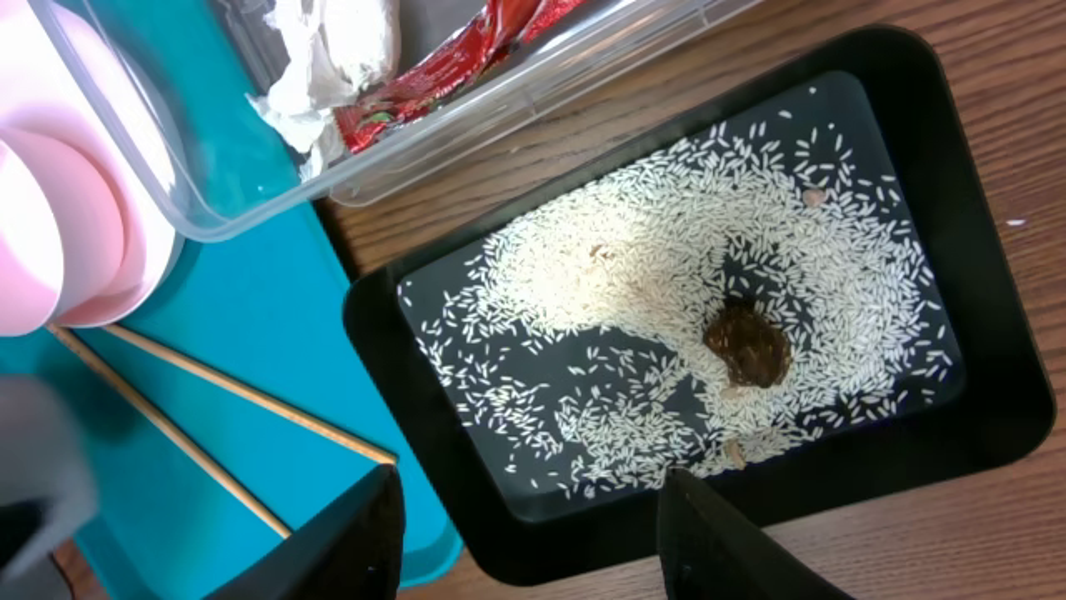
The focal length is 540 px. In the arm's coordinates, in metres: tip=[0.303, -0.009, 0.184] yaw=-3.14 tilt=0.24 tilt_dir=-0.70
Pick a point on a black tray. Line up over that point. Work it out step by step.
Black tray: pixel (938, 444)
Going straight down, the gripper lands at: (600, 268)
Offset right in the image: about 0.164 m
Offset up in the image: about -0.074 m
Image right, in the arm's axes = (cos(yaw), sin(yaw)) = (cos(-3.14), sin(-3.14)) = (-1.000, -0.002)
Image up, in the arm's axes = (-sin(yaw), cos(yaw)) = (0.002, -1.000)
Move = offset right * image right + offset up * image up = 0.164 * (-1.000, -0.002) + (-0.074) * (0.002, -1.000) = (-0.164, 0.074) m
Goal = tip + move = (0.303, -0.009) + (-0.164, 0.074) = (0.139, 0.065) m
Length of the move = sqrt((-0.164)^2 + 0.074^2) = 0.180 m
Lined up to begin with (within 0.02 m)? 0.180 >= 0.02, so no
